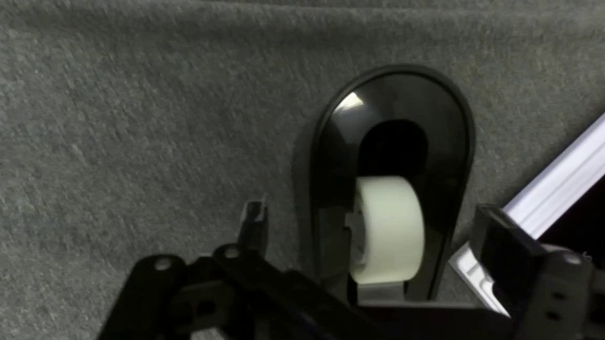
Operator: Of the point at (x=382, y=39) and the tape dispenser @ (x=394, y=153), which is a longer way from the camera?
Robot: The point at (x=382, y=39)
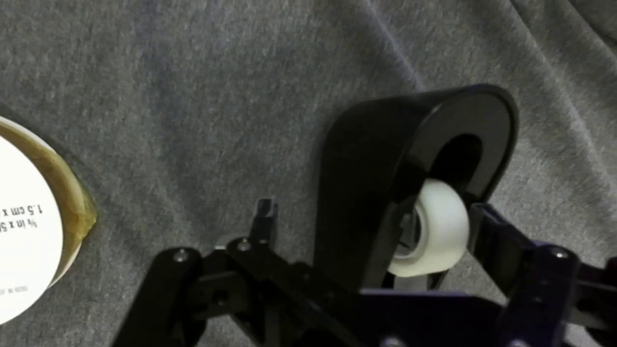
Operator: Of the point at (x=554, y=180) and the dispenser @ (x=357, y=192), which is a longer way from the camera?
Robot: The point at (x=554, y=180)
